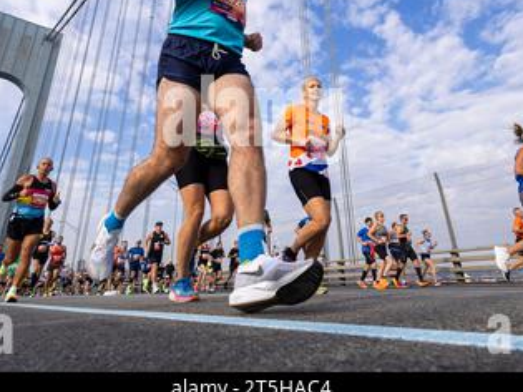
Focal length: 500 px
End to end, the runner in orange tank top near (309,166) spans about 174.1 cm.
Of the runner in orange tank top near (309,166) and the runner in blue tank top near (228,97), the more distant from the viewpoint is the runner in orange tank top.
